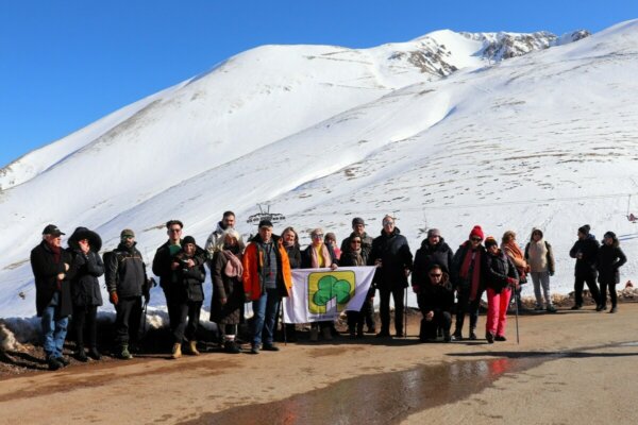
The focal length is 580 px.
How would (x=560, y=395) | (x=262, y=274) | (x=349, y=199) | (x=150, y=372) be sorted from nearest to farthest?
1. (x=560, y=395)
2. (x=150, y=372)
3. (x=262, y=274)
4. (x=349, y=199)

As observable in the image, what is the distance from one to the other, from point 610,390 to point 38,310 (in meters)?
7.25

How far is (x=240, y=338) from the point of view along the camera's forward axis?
10.1 meters

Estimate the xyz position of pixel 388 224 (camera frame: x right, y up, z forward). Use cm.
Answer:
(126, -22, 1046)

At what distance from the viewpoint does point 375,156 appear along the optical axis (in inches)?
1821

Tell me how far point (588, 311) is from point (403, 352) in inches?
231

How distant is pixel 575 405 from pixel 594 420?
17.2 inches

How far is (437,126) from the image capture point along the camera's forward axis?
55.8 metres

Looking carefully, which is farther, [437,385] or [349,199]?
[349,199]

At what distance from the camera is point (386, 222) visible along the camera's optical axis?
10.5 meters

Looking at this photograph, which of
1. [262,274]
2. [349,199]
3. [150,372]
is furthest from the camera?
[349,199]

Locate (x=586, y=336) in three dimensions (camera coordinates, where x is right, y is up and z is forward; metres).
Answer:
(4.45, -2.06, 9.62)

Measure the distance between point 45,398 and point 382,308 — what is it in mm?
5940

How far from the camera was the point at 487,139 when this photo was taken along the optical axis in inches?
1737

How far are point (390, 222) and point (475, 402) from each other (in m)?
4.71

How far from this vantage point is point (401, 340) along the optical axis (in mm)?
9938

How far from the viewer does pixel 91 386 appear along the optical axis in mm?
6910

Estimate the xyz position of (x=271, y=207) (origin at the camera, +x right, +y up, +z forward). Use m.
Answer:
(-2.80, 0.28, 34.28)

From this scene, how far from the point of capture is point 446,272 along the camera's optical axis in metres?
9.94

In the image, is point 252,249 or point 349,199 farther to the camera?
point 349,199

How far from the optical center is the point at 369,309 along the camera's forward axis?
35.6ft

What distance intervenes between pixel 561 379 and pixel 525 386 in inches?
22.0
